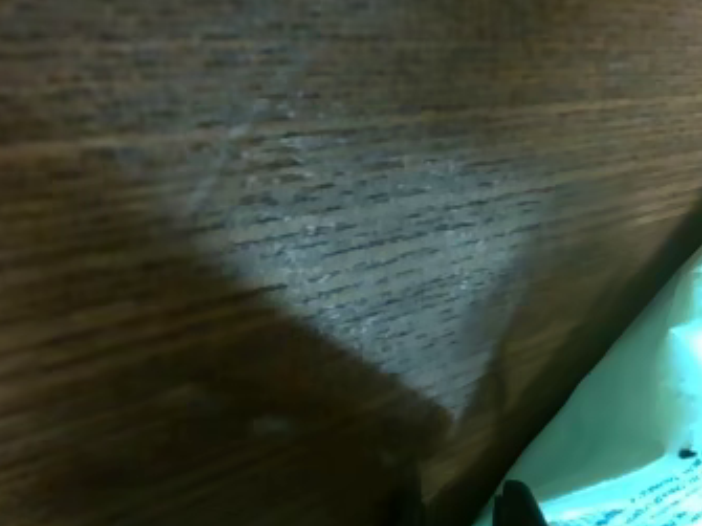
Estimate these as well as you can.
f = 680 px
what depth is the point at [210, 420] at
About 2.6 inches.
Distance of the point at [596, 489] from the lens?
About 3.5 inches.
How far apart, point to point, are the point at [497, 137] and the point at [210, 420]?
About 1.5 inches.
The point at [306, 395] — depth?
About 2.8 inches.
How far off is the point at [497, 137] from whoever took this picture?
About 2.6 inches.
